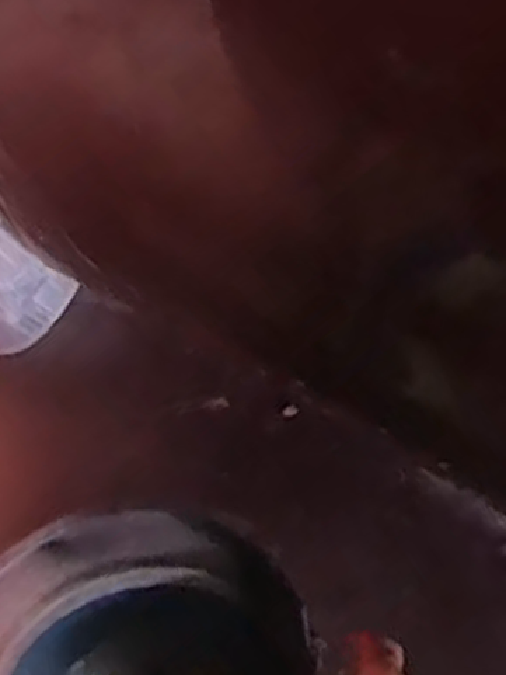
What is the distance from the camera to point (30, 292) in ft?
3.345

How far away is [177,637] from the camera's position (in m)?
0.839

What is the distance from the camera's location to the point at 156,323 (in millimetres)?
1201

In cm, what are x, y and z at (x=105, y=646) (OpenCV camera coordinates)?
(-12.7, 26.6, 83.5)

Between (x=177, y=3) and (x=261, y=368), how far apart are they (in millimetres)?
494

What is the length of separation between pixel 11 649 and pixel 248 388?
1.425ft

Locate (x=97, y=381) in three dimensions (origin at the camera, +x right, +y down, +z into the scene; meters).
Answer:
(-0.194, 0.055, 1.216)

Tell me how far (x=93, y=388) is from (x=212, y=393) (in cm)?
18.0

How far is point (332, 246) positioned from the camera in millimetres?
1107

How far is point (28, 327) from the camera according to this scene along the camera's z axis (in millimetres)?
1067

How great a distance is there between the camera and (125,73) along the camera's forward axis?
125.8 centimetres

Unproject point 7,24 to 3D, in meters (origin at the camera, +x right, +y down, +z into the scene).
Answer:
(-0.312, -0.397, 1.253)

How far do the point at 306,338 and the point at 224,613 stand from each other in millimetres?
342

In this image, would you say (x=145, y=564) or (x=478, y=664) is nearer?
(x=145, y=564)

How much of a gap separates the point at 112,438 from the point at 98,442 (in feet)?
0.067

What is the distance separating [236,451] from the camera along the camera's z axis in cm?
106.7

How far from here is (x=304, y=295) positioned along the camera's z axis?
1.098 metres

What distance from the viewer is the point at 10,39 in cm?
125.1

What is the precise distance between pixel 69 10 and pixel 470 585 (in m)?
0.859
